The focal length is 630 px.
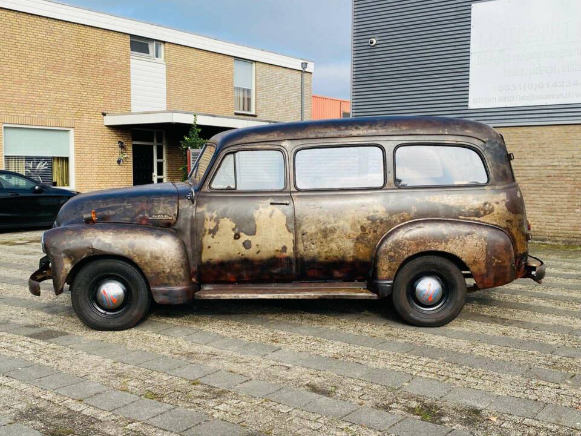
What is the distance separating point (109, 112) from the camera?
21.0 meters

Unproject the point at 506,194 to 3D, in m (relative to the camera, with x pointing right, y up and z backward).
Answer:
(2.14, 0.23, -6.23)

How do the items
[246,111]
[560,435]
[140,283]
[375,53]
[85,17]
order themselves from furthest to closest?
[246,111] → [85,17] → [375,53] → [140,283] → [560,435]

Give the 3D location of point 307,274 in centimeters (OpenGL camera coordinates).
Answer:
(17, -56, -625)

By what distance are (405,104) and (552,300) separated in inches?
320

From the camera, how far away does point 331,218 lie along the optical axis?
244 inches

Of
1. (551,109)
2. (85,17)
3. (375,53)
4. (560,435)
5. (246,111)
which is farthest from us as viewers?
(246,111)

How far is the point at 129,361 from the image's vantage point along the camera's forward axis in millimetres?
5180

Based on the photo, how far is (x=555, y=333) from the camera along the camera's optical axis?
6004 millimetres

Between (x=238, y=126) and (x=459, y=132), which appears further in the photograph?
(x=238, y=126)

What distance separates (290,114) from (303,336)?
23.7 m

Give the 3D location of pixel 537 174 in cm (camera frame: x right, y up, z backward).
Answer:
(504, 88, -1286)

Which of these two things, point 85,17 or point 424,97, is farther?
point 85,17

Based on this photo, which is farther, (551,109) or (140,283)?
(551,109)

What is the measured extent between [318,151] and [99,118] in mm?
16150

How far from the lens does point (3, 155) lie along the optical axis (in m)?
18.4

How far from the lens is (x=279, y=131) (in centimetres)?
642

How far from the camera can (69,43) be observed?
19.7 metres

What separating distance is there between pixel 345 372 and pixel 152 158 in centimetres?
1917

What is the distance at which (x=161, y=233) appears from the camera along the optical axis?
6086 millimetres

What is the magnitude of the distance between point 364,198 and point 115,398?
305 centimetres

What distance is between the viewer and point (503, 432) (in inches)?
149

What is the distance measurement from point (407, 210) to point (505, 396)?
2.27 m
